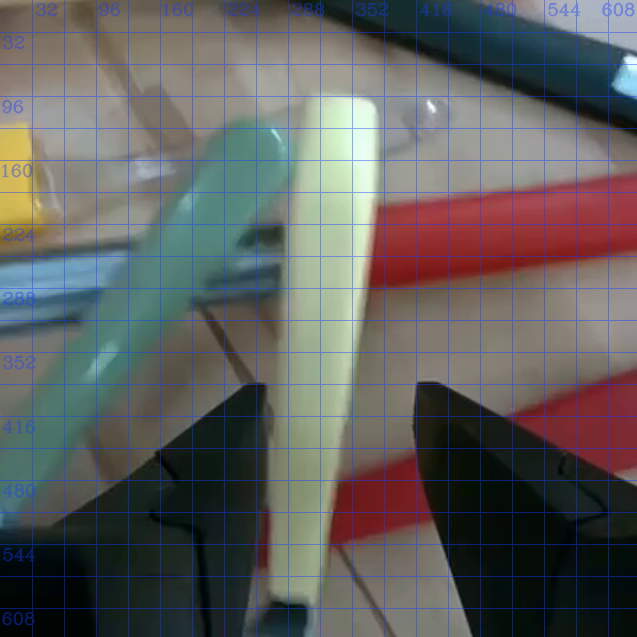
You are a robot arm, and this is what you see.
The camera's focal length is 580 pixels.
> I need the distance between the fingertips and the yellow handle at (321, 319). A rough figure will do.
0.02 m
